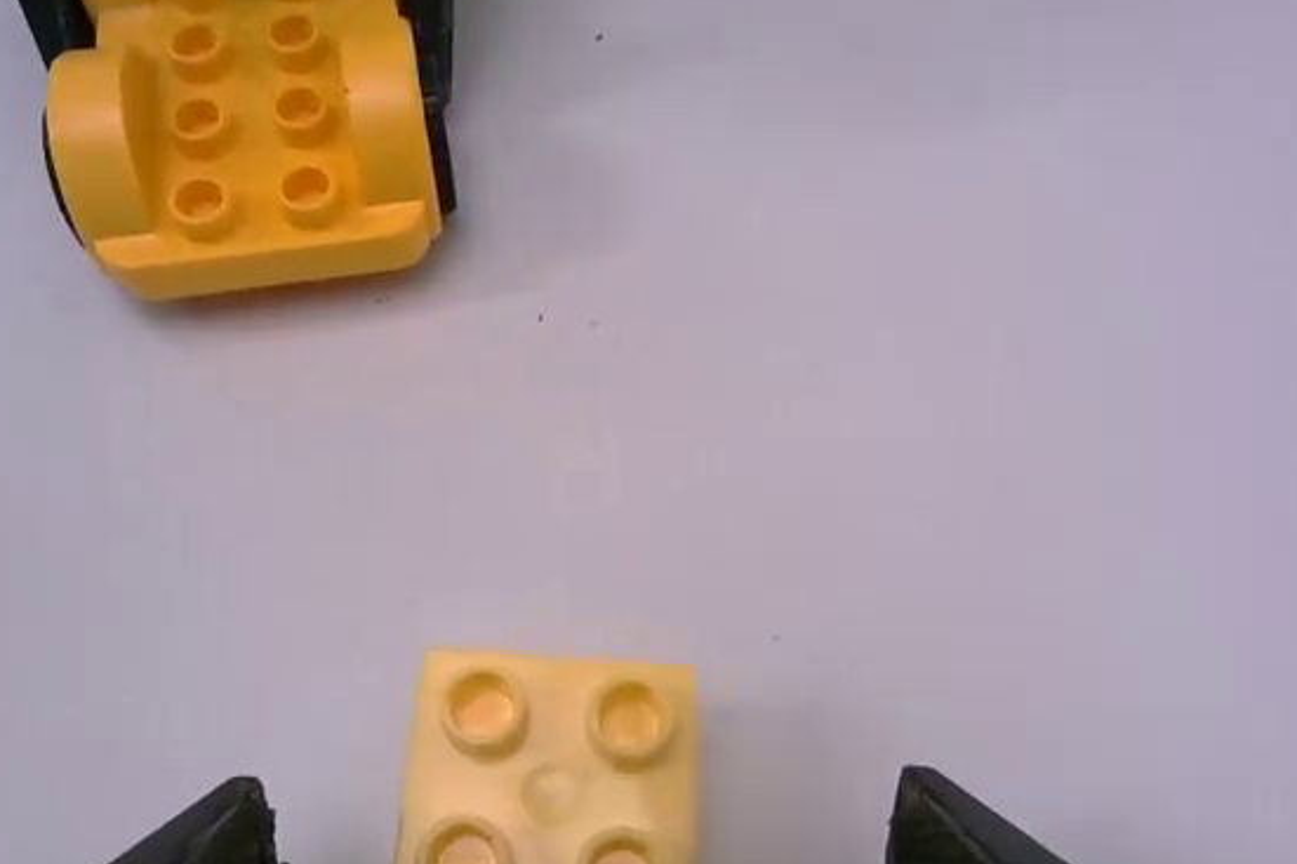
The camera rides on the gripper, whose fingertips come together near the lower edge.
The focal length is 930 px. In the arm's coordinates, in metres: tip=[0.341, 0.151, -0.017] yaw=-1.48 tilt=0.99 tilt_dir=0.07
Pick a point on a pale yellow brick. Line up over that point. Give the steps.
Pale yellow brick: pixel (544, 851)
Going straight down, the gripper lands at: (583, 830)
Offset right in the picture ≈ -0.004 m
Offset up in the picture ≈ -0.003 m
Picture right, in the arm's axes = (cos(yaw), sin(yaw)) = (cos(-1.48), sin(-1.48)) = (0.091, -0.996)
Picture up, in the arm's axes = (-sin(yaw), cos(yaw)) = (0.996, 0.091)
Move = offset right × picture right + offset up × picture up = -0.004 × (0.091, -0.996) + (-0.003) × (0.996, 0.091) = (-0.003, 0.004) m
Target = tip + move = (0.341, 0.151) + (-0.003, 0.004) = (0.338, 0.155) m
Length of the move = √((-0.003)² + 0.004²) = 0.005 m
Lined up before the move (within 0.02 m)? 0.005 < 0.02, so yes
